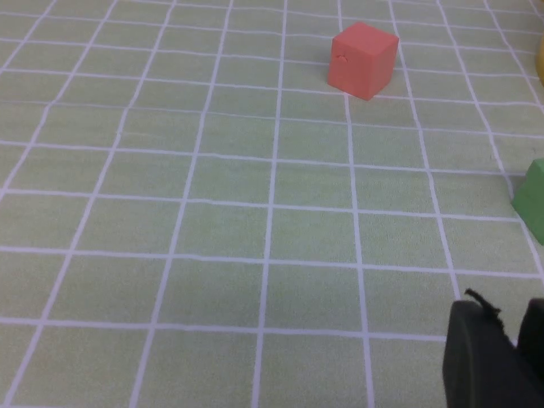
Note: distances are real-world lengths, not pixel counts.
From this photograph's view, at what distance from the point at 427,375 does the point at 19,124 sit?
0.910ft

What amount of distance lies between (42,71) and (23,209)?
0.139m

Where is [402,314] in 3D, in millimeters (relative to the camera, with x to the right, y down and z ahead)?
(62, 52, 239)

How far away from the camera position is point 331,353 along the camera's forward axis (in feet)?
0.733

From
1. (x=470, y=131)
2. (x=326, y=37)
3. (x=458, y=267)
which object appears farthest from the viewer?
(x=326, y=37)

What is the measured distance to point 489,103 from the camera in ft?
1.212

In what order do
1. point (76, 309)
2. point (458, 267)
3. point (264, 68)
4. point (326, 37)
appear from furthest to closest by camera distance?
point (326, 37) → point (264, 68) → point (458, 267) → point (76, 309)

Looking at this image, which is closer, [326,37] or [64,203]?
[64,203]

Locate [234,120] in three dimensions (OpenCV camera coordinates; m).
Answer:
(-0.025, -0.055, 0.341)

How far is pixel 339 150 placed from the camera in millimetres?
324

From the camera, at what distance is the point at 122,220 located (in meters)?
0.275

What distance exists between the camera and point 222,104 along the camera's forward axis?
0.354 metres

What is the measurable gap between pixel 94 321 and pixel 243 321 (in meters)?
0.065

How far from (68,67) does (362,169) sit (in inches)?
8.83

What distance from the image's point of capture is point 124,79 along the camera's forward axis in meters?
0.371

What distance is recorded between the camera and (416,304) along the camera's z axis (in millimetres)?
243

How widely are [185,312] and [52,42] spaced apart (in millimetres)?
270

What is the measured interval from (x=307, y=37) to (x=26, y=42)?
0.706 feet

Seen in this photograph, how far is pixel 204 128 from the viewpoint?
0.334 meters

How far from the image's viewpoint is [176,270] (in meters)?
0.253

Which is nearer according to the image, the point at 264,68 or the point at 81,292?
the point at 81,292

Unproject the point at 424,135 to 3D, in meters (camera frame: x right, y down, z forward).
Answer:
(0.102, -0.046, 0.338)
